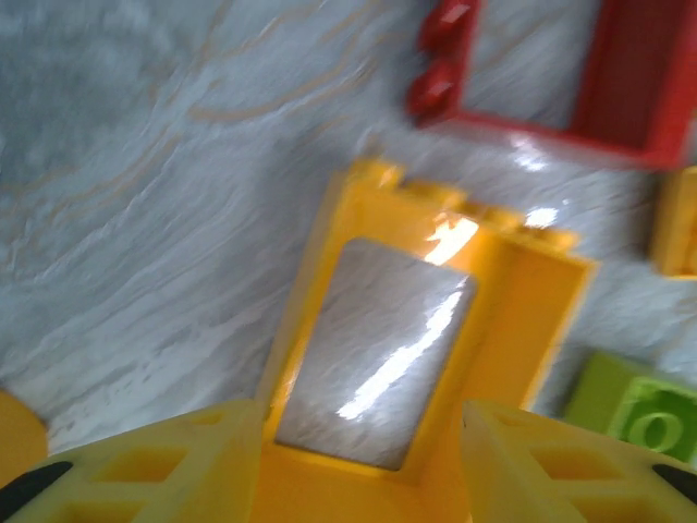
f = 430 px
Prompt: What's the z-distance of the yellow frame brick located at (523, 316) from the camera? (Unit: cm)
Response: roughly 11.7 centimeters

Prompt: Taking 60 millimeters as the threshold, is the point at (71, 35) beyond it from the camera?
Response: yes

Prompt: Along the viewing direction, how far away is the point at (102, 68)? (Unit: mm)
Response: roughly 110 millimeters

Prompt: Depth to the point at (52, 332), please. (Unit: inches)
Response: roughly 4.8 inches

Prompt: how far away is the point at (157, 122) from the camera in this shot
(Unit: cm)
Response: roughly 11.4 centimeters

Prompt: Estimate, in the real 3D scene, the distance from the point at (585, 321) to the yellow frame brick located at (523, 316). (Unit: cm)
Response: roughly 3.7 centimeters

